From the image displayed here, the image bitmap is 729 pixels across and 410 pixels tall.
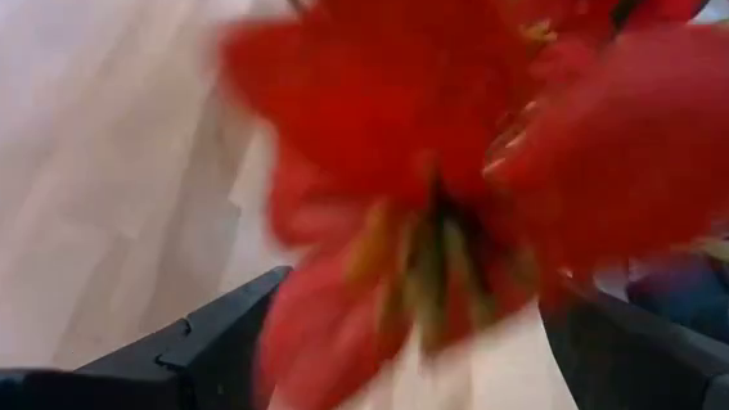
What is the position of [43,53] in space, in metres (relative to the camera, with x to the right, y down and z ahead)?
(-0.222, -0.105, 0.300)

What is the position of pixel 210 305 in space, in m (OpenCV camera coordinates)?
(-0.030, 0.020, 0.082)

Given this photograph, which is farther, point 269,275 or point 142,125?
point 142,125

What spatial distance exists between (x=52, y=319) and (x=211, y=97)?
19.4cm

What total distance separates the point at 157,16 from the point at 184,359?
0.377 metres

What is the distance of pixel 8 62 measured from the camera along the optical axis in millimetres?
287

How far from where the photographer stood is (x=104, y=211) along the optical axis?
0.271 metres

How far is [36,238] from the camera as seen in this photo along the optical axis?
24.8 centimetres

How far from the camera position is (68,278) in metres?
0.246

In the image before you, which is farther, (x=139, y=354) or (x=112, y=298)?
(x=112, y=298)

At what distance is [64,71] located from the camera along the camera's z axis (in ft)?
0.988

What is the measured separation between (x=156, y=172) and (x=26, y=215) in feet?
0.248

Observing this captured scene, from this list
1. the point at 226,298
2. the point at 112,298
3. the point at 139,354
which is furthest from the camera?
the point at 112,298

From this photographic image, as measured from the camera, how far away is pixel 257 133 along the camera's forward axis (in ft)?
1.150

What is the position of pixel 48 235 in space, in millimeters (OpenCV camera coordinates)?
(-186, 18, 251)

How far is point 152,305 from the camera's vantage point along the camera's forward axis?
25.9 centimetres

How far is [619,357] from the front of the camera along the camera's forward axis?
0.073m

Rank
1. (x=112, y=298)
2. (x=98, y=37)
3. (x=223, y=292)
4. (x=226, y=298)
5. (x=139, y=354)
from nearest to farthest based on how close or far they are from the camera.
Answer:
1. (x=139, y=354)
2. (x=226, y=298)
3. (x=112, y=298)
4. (x=223, y=292)
5. (x=98, y=37)

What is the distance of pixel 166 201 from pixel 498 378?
29.8cm

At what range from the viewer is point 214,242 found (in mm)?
293

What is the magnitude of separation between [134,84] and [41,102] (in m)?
0.059

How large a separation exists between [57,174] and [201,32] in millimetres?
174

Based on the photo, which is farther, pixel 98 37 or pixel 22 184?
pixel 98 37
